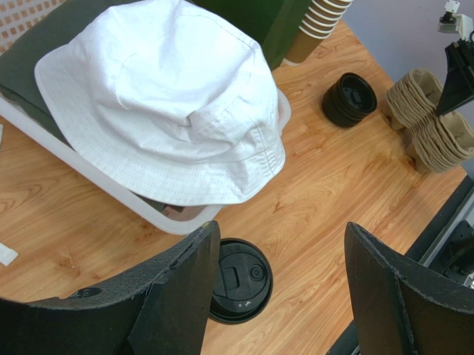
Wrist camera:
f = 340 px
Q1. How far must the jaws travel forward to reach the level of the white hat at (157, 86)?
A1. 7.5 inches

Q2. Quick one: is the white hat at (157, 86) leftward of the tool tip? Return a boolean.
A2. true

